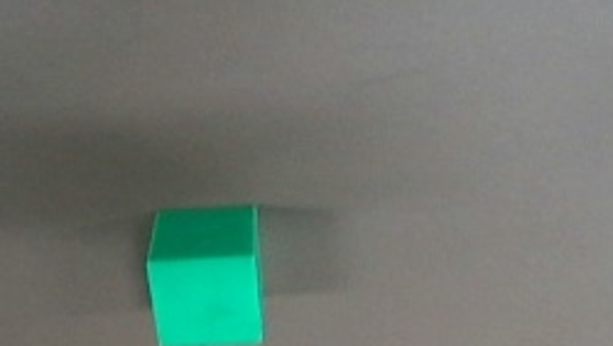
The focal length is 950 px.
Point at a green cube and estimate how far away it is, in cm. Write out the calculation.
Location: (207, 278)
Edge pixels: (148, 281), (263, 274)
Span in the image = √((263 − 148)² + (281 − 274)²) = 115 px
Actual span ≈ 3.9 cm
Depth = focal length × actual span ÷ span in the image = 950 × 3.9 ÷ 115 = 32.2 cm
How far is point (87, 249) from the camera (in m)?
0.344
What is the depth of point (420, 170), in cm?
32.2
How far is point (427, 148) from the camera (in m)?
0.318
